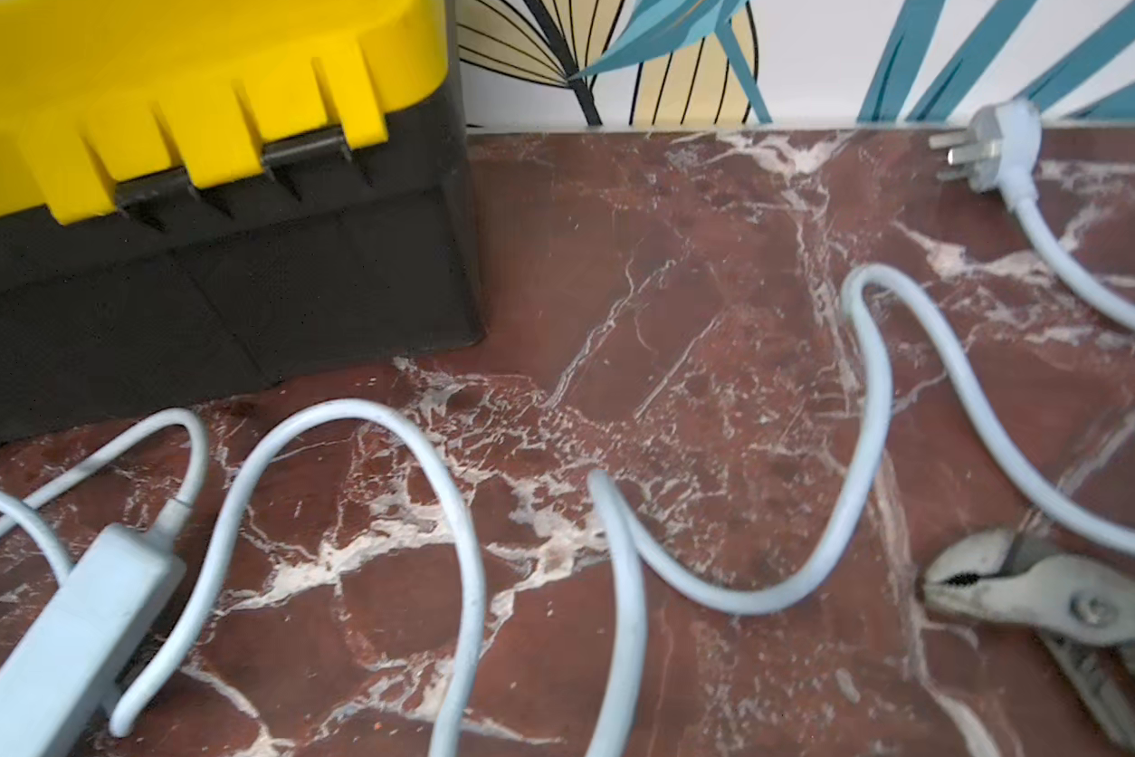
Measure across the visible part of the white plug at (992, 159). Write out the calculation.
True size ≈ 4.1 cm
Endpoints: (979, 110), (1002, 198)
Apparent size = √((1002 - 979)² + (198 - 110)²) = 91 px
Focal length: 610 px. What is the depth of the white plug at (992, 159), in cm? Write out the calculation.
Depth = focal length · true size / apparent size = 610 · 4.1 / 91 = 27.5 cm
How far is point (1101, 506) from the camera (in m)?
0.22
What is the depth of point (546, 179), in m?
0.38
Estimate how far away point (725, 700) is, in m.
0.21
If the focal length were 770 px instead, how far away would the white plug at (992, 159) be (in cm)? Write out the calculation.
Depth = focal length · true size / apparent size = 770 · 4.1 / 91 = 34.7 cm
